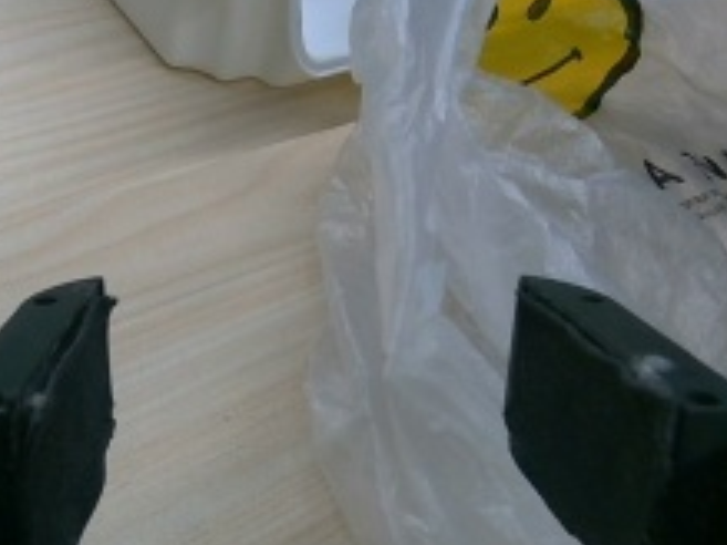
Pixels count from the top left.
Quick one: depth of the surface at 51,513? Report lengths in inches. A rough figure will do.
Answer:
About 3 inches.
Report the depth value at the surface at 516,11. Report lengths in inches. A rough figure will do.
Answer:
The camera is 11 inches from the surface at 516,11.
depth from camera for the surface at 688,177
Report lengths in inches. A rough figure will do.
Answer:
About 12 inches from the camera.
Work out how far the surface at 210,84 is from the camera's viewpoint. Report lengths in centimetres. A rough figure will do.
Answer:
Approximately 28 centimetres.
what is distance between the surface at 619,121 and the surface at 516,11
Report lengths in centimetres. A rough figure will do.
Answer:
That's roughly 7 centimetres.
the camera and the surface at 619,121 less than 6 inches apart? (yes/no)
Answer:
no
